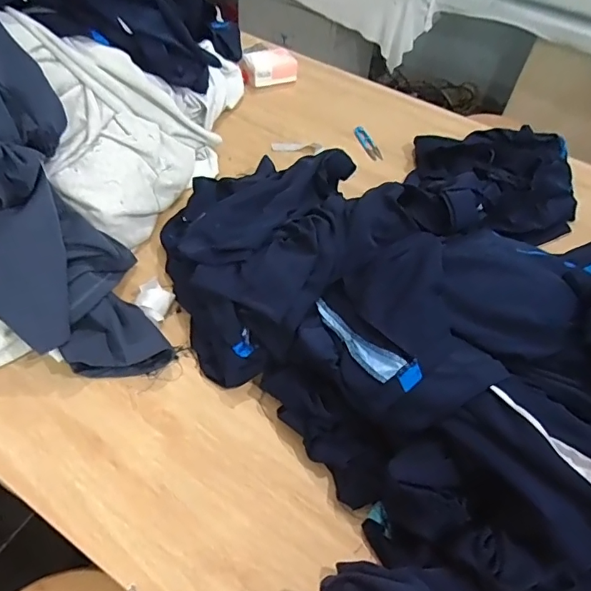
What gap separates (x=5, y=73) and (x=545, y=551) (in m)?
0.929

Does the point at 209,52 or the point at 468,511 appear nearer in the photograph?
the point at 468,511

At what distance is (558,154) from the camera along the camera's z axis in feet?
3.550

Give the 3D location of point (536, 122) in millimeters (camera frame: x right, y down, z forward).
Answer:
(1067, -763, 2110)

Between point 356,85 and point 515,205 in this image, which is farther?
point 356,85

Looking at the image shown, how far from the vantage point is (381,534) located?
1.846 feet

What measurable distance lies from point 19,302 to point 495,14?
1928mm

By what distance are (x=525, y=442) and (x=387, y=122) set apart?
0.860 meters

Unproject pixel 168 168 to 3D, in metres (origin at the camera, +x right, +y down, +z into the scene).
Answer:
(-0.235, -0.235, 0.887)

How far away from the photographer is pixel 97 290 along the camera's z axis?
70.3 centimetres

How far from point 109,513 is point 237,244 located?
0.386 m

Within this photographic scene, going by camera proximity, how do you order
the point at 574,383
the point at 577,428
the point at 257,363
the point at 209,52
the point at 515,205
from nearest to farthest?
the point at 577,428 < the point at 574,383 < the point at 257,363 < the point at 515,205 < the point at 209,52

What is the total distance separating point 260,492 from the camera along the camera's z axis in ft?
1.937

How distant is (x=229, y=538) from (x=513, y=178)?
867 mm

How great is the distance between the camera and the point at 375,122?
1.147 metres

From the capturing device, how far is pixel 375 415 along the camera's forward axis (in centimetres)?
55.5

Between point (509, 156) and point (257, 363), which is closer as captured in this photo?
point (257, 363)

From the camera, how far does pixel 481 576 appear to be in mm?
494

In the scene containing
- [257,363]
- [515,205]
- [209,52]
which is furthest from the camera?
[209,52]

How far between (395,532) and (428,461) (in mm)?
94

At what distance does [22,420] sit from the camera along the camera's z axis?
620 mm

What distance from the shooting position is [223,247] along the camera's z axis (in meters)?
0.712

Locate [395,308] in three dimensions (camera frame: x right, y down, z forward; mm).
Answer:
(128, 16, 612)
